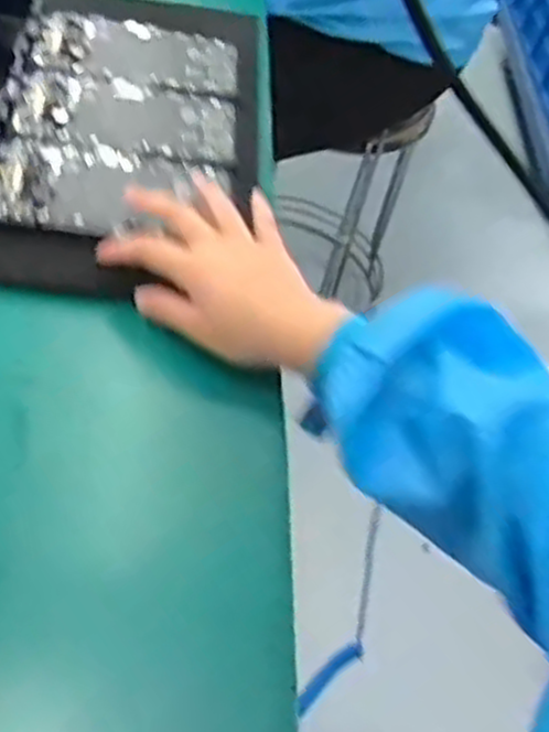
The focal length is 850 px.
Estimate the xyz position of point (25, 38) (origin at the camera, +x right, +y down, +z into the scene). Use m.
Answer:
(-0.190, -0.250, 0.630)

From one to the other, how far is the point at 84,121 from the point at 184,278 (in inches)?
7.14

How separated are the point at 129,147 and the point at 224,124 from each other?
77mm

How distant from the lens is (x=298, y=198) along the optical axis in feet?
5.73

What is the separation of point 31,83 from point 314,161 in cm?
111.4

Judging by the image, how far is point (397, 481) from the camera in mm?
438

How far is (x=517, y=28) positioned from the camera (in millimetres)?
2248

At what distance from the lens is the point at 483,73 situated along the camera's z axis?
2436 millimetres

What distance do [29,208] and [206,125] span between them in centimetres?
15.7

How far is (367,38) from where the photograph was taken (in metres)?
1.11

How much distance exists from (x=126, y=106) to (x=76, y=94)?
37 mm

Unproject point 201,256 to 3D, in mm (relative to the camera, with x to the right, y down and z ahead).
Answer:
(-43, -63, 481)

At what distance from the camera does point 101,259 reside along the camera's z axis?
512 mm

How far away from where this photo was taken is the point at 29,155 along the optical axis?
55.3 centimetres

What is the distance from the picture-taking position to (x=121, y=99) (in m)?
0.62

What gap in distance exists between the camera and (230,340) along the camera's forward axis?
484 mm

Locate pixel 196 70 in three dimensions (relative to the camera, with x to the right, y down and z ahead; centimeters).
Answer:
(-6.2, -23.2, 66.1)
